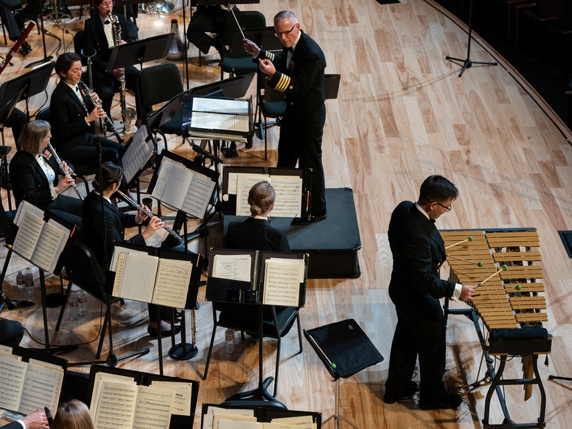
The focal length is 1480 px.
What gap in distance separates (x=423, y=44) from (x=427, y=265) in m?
9.93

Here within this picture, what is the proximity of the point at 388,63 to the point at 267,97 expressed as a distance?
4312 mm

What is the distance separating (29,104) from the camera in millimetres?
15689

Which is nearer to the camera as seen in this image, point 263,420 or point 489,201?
point 263,420

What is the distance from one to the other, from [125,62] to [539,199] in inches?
156

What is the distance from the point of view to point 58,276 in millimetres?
11452

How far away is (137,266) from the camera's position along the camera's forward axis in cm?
824

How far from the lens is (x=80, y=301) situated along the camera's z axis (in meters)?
10.8

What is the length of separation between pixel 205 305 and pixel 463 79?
647 centimetres

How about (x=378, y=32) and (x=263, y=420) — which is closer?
(x=263, y=420)

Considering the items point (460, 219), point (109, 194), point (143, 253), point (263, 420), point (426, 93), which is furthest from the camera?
point (426, 93)

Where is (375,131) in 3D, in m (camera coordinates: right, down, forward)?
(0.89, -0.82, 14.66)

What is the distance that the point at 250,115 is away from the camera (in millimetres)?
11257

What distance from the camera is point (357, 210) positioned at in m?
12.5

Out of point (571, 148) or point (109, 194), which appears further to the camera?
point (571, 148)

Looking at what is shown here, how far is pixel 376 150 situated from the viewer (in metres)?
14.1

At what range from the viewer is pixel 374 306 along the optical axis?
10.7 meters

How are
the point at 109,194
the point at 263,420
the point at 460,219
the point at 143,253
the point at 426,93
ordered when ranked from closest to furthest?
1. the point at 263,420
2. the point at 143,253
3. the point at 109,194
4. the point at 460,219
5. the point at 426,93

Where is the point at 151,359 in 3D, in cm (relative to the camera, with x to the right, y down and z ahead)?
(-90, 97, 985)

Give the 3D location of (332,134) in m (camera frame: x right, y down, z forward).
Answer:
(0.46, -0.79, 14.63)

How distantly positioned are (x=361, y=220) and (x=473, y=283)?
3654mm

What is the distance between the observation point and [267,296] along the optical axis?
799cm

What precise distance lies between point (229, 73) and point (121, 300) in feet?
17.6
